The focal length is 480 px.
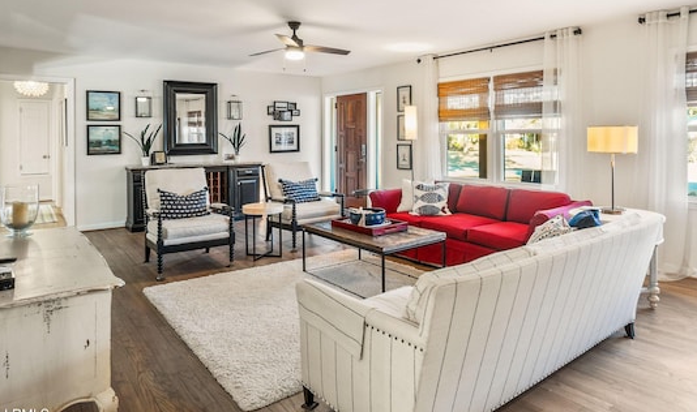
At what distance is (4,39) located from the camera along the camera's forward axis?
19.6 ft

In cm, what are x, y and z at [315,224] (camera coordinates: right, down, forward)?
(-32, 18, 475)

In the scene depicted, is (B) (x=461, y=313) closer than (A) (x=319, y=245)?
Yes

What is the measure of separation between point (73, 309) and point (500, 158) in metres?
5.36

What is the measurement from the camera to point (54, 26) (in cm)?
525

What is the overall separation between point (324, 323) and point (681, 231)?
3.94m

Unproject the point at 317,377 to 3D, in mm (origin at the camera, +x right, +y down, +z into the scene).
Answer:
(-140, 802, 2291)

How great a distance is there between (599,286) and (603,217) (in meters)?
1.10

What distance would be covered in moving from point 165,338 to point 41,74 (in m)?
5.16

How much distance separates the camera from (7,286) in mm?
1795

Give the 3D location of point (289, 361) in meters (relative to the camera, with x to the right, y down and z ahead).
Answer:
(-0.35, 0.92, 2.89)

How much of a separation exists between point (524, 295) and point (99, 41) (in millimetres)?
5897

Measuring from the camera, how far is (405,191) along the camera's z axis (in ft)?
18.7

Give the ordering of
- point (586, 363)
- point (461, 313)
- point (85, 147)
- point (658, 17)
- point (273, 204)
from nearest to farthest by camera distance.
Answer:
point (461, 313), point (586, 363), point (658, 17), point (273, 204), point (85, 147)

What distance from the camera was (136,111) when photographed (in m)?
7.36

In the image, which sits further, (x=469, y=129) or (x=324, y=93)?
(x=324, y=93)

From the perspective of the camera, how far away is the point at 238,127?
827 cm

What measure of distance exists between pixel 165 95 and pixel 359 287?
500cm

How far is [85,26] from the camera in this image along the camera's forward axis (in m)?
5.21

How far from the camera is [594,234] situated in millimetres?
2455

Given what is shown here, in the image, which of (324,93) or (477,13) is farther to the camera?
(324,93)

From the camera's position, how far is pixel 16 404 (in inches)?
68.3

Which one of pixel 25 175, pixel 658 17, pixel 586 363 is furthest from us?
pixel 25 175
